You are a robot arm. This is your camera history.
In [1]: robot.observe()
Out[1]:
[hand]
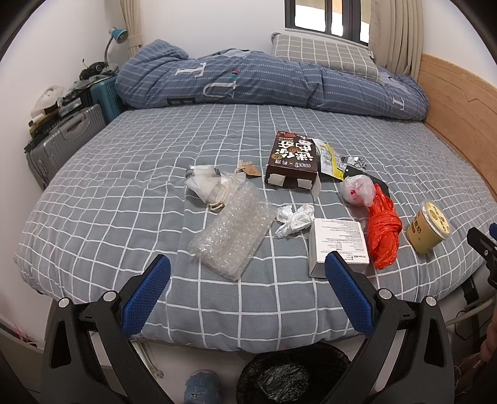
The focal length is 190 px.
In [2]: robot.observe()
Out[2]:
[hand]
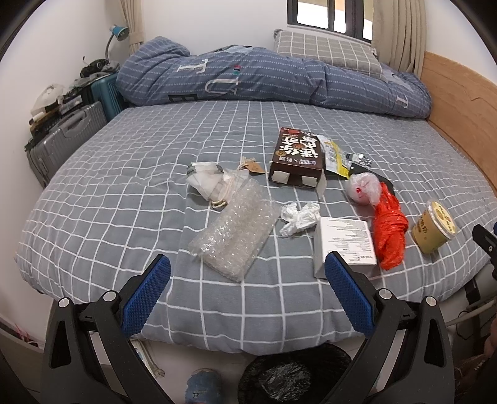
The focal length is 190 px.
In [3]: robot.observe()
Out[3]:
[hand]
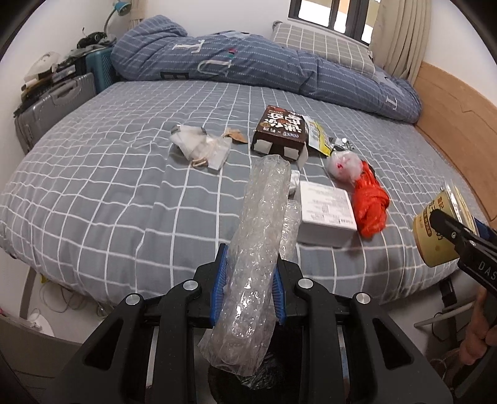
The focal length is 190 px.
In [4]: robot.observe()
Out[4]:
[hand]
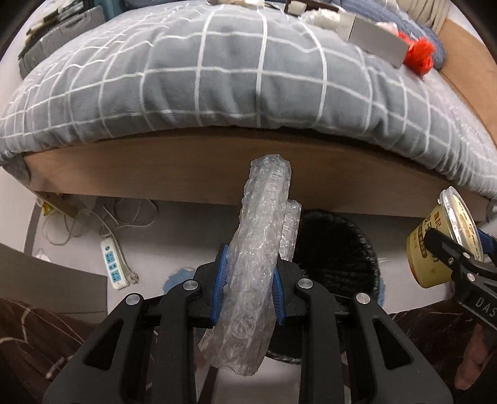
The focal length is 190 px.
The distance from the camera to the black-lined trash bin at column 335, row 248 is 37.8 cm.
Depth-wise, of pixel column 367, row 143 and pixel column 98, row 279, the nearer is pixel column 367, row 143.
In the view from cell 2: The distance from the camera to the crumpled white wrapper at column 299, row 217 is 25.3 cm.
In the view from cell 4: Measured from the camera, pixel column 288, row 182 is 13.4 cm away.
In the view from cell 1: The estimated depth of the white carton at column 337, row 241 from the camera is 21.6 cm.
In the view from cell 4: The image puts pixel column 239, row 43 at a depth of 10.7 cm.
